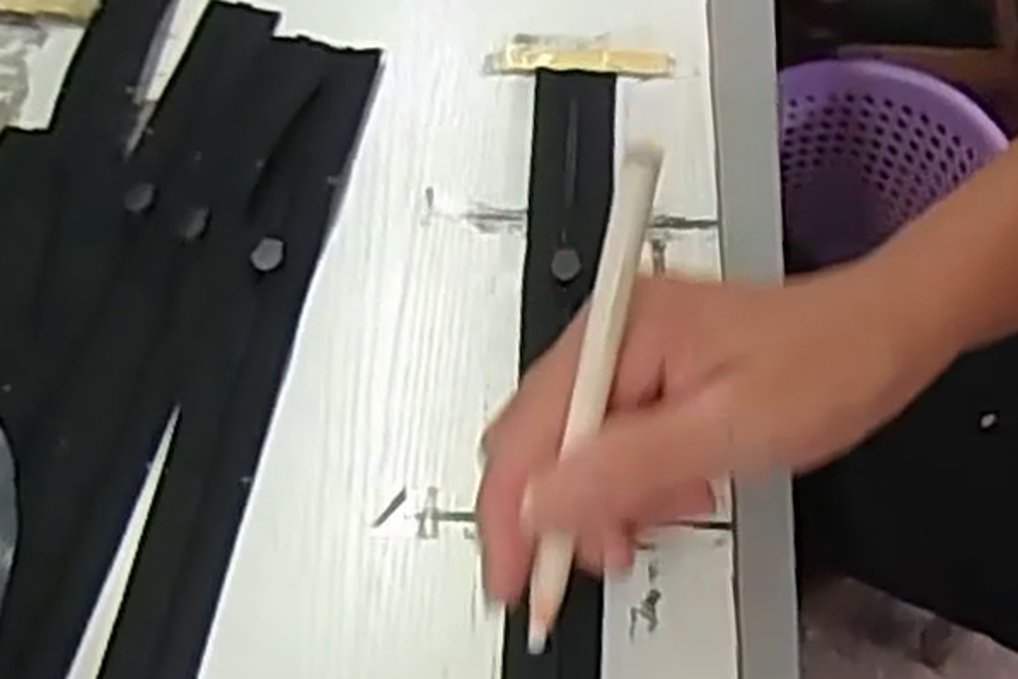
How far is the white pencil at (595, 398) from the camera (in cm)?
31.3
